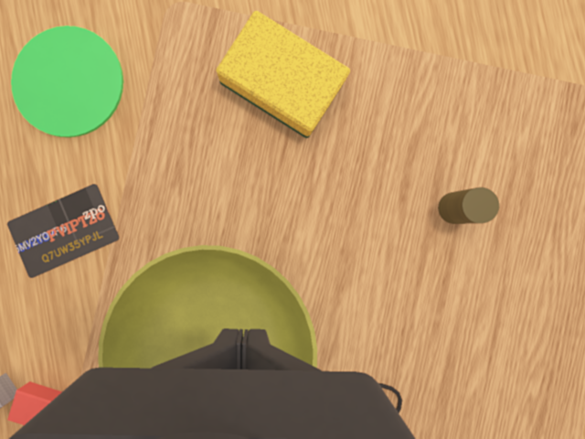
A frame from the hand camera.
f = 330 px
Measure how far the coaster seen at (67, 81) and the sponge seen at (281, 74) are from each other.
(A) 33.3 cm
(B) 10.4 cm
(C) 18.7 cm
C
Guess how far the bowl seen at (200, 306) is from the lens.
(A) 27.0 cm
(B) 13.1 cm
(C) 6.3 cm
A
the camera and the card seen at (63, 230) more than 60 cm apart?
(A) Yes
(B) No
B
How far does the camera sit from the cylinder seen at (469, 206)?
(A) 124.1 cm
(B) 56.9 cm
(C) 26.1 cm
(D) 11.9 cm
C
